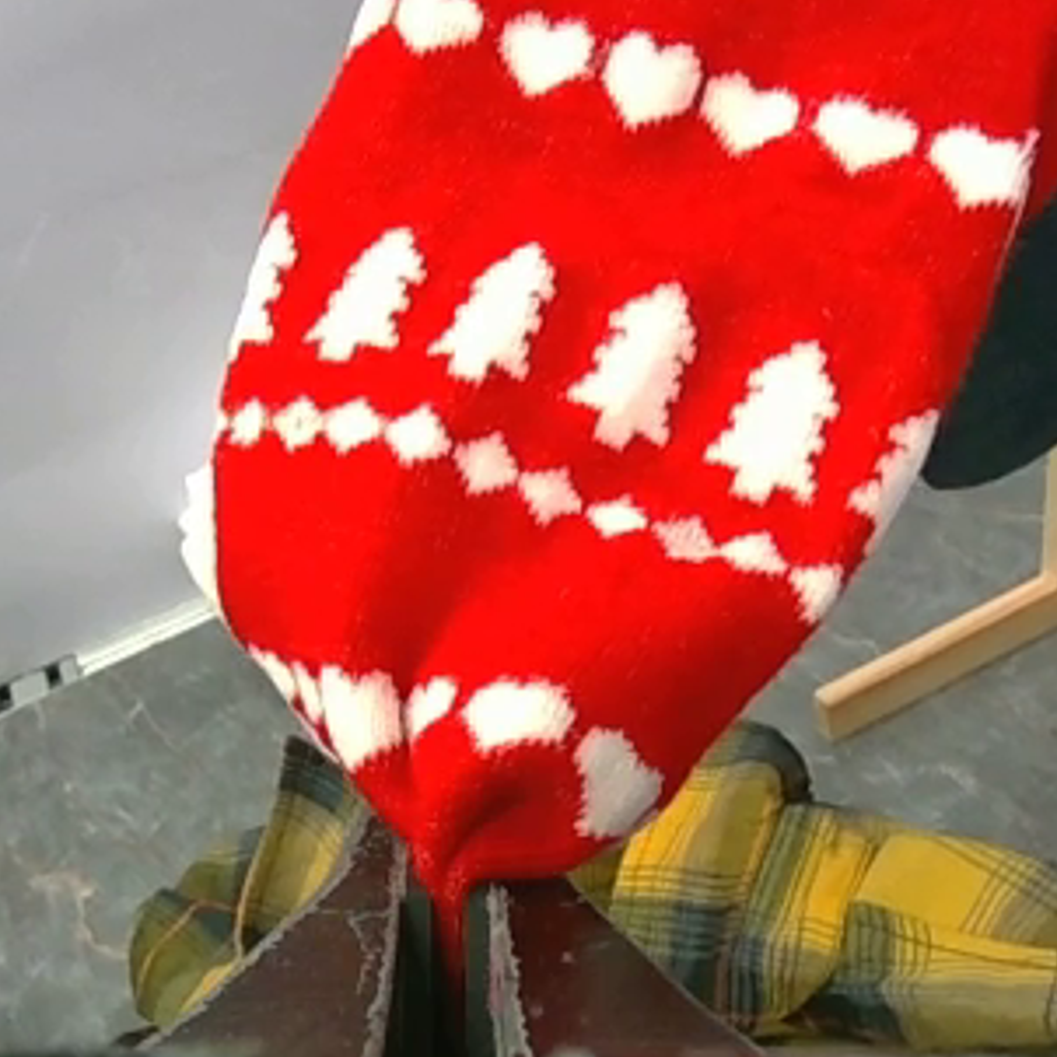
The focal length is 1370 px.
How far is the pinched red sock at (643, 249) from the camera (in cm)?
13.0
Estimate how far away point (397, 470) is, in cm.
11.9
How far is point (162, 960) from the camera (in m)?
0.509
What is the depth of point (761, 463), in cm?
11.8
